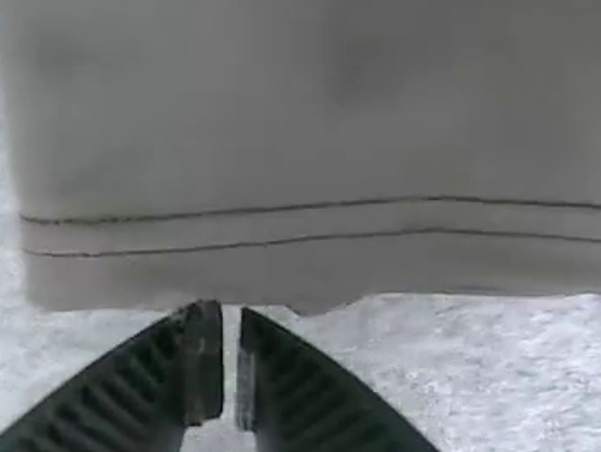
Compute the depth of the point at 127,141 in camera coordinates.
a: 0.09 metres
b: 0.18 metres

b: 0.18 metres

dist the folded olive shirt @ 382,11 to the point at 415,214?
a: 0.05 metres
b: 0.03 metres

a: 0.05 metres

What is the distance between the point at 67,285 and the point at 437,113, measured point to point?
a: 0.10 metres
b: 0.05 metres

a: 0.10 metres

